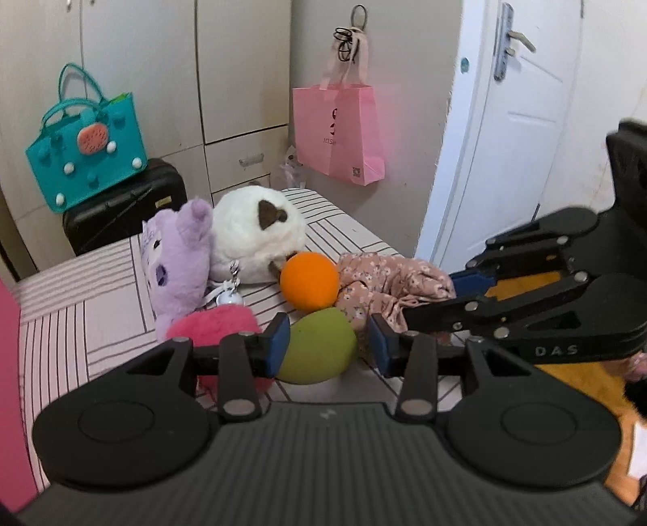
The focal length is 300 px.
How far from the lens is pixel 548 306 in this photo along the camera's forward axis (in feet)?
0.376

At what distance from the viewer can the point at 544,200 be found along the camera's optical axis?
4.010 ft

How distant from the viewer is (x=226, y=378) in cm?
7.4

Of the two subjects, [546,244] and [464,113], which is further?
[464,113]

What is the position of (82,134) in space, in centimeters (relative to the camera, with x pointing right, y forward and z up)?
(-54.0, 46.7, 25.4)

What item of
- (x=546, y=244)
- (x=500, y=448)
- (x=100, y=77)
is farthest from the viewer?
(x=100, y=77)

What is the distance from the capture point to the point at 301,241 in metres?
0.220

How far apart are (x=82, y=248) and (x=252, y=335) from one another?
73.4 cm

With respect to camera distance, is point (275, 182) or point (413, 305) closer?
point (413, 305)

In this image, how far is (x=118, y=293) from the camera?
213 millimetres

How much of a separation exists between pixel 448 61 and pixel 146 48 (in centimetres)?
79.3

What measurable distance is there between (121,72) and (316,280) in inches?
34.09

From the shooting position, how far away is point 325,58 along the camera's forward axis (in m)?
0.819

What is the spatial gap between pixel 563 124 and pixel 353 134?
1.070 metres

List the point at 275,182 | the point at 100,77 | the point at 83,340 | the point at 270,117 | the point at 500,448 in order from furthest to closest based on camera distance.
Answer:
the point at 275,182 > the point at 270,117 > the point at 100,77 > the point at 83,340 > the point at 500,448

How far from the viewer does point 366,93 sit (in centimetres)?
65.8

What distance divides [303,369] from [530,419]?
0.384 ft

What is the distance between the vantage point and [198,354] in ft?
0.301

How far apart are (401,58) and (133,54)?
72.6cm

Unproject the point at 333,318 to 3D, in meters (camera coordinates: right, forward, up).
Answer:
(0.004, 0.157, -0.036)

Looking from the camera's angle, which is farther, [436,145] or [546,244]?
[436,145]

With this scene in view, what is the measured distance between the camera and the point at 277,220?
20.0 centimetres

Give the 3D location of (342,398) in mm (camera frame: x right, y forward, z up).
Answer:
(10, 166, -90)
